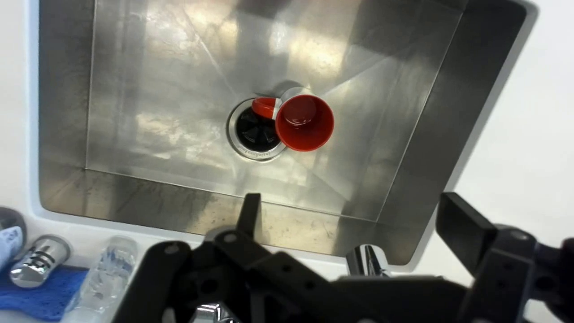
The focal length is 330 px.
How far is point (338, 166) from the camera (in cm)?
64.7
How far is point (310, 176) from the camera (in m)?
0.649
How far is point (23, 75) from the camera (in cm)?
36.5
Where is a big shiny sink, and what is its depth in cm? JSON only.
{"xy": [157, 111], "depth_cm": 56.3}
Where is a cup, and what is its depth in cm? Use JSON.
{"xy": [305, 123], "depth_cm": 57.9}
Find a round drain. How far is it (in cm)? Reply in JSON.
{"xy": [254, 134], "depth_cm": 60.2}
